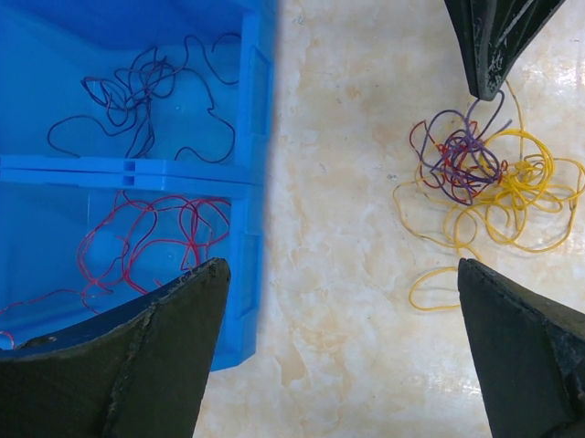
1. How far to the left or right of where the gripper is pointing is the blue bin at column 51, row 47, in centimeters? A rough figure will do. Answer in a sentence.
Taken left-right from the claw, the blue bin at column 51, row 47 is located 28 cm left.
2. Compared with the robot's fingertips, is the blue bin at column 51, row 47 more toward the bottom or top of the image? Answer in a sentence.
The blue bin at column 51, row 47 is closer to the top edge than the robot's fingertips.
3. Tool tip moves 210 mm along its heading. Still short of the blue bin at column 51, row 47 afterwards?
yes
